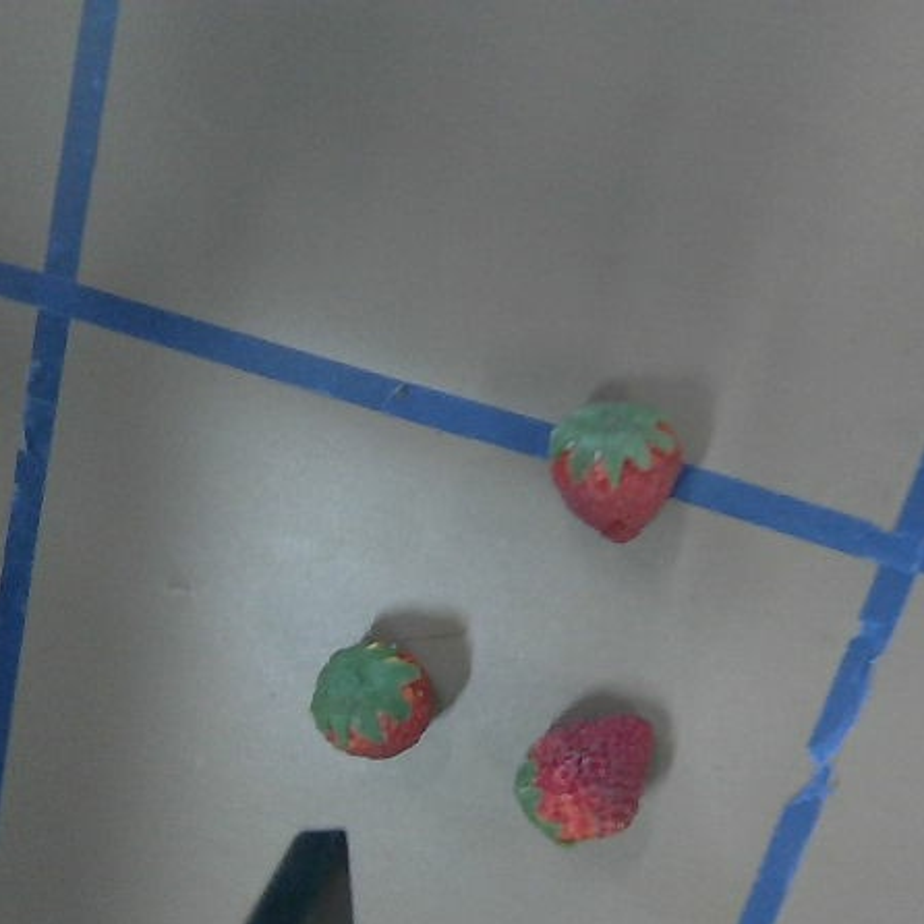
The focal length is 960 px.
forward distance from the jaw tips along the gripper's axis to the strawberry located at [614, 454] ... 3 inches
